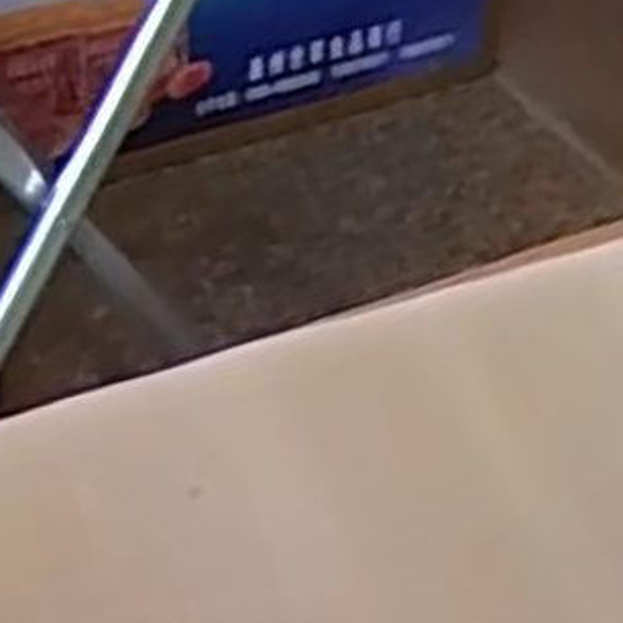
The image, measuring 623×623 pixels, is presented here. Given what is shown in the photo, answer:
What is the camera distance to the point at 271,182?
1.794 metres

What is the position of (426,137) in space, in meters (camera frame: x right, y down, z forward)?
(0.144, -0.217, 1.875)

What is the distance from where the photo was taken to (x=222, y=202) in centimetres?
178.0

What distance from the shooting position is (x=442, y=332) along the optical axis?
0.463 meters

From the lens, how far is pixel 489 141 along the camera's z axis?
178.1 cm

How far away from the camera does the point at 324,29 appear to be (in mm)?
1695

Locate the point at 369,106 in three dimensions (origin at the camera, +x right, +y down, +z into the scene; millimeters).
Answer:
(71, -251, 1842)

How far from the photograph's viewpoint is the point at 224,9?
162.9cm

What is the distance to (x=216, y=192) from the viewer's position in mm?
1778

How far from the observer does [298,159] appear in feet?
5.852

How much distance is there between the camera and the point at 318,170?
5.891ft

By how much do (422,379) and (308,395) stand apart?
0.117 feet

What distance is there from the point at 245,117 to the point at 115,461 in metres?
1.355

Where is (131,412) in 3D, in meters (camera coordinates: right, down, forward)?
(-0.051, 0.028, 0.431)

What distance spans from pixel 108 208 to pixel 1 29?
310 mm

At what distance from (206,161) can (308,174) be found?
122 millimetres

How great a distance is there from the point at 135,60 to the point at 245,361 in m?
0.511
